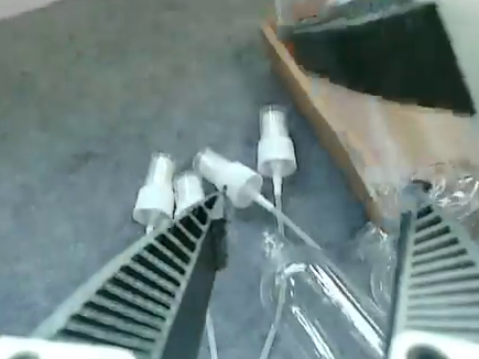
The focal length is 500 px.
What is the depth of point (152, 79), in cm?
37.5
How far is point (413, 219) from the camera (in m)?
0.111
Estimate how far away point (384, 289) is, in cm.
24.8
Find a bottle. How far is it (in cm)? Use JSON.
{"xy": [333, 324], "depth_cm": 24.3}
